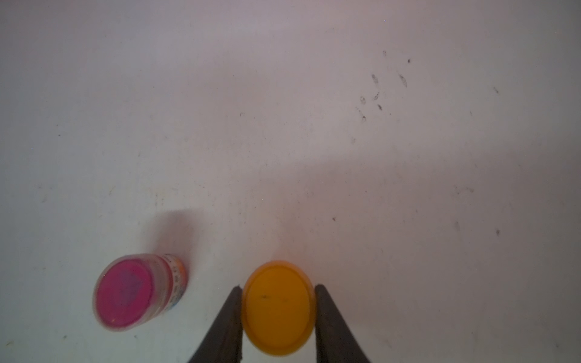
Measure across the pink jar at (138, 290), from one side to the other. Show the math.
Actual size ~ 3.2 cm
Opposite edges: (124, 256), (151, 318)
Size in the image = sqrt((151 - 124)**2 + (318 - 256)**2) = 68 px
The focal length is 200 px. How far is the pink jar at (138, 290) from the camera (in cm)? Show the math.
Distance = focal length * actual size / size in the image = 200 * 3.2 / 68 = 9.4 cm
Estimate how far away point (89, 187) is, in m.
0.153
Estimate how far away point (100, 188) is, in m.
0.152
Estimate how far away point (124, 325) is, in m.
0.097
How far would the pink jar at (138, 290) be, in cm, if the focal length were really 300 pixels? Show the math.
Distance = focal length * actual size / size in the image = 300 * 3.2 / 68 = 14.1 cm
